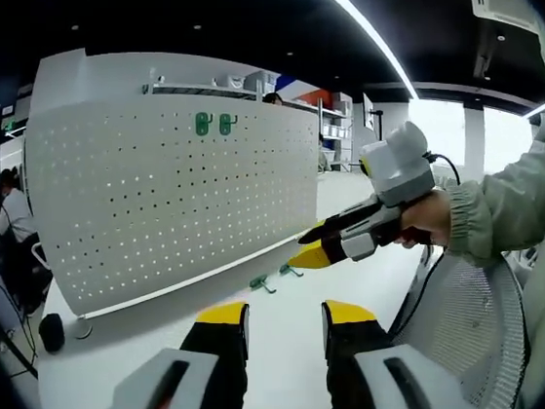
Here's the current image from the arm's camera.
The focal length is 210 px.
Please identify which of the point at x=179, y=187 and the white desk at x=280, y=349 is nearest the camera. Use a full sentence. The point at x=179, y=187 and the white desk at x=280, y=349 differ in depth, and the closer of them is the white desk at x=280, y=349.
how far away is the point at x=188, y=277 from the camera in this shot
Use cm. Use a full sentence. The point at x=188, y=277 is at a depth of 38.4 cm.
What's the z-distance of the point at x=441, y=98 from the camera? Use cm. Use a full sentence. The range from the camera to the point at x=441, y=98 is 357.4 cm.
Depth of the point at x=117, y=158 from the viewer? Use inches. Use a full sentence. The range from the camera to the point at x=117, y=158 is 10.0 in.
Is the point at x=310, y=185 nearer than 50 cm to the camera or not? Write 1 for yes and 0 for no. 0
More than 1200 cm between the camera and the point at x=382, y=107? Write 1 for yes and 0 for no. 0
